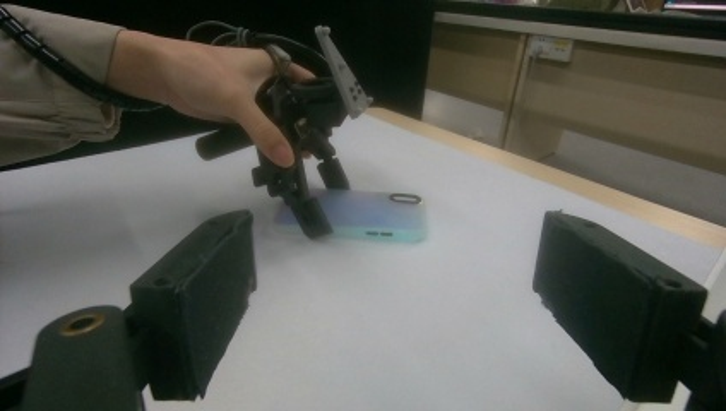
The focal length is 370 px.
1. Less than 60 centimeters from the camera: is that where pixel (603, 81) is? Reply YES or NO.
NO.
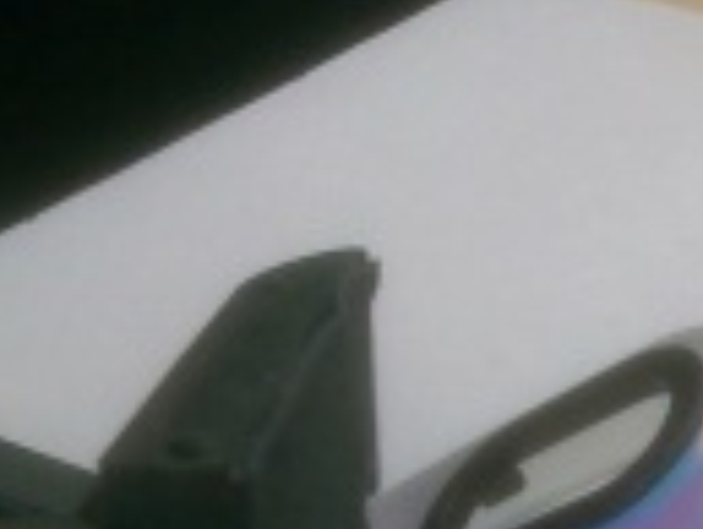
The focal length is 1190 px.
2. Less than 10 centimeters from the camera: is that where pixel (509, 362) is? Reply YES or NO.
NO.
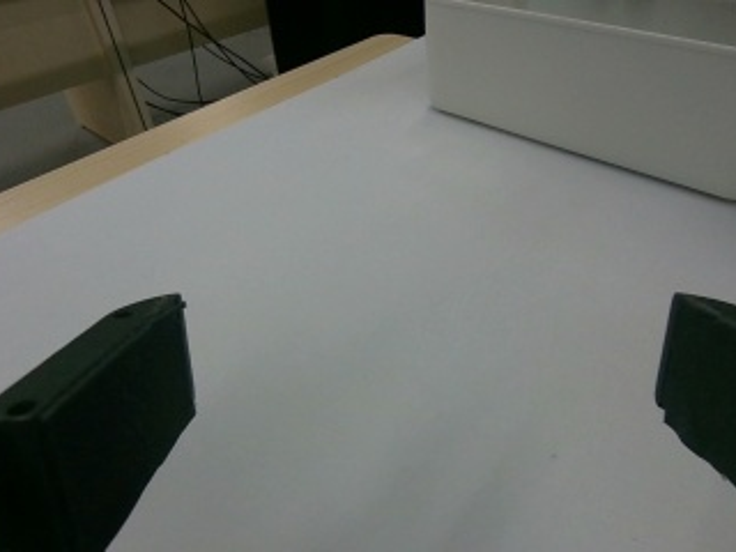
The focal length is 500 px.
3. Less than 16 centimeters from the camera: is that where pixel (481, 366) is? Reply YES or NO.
NO.
